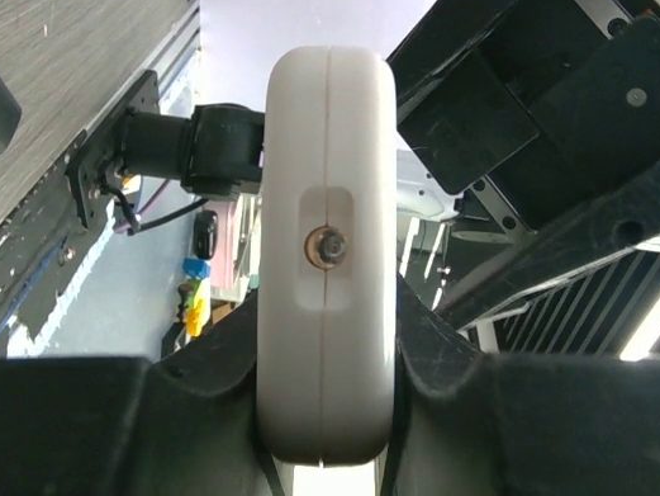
1. From where this photo was taken, how far away is the white remote near x=324, y=315? Report lengths in inches. Round it. Reply in plain English.
Along the camera's viewing axis, the white remote near x=324, y=315 is 3 inches out.
2. The white remote near x=324, y=315 length? Report lengths in inches. Round it. Reply in plain English.
At full length, the white remote near x=324, y=315 measures close to 2 inches.
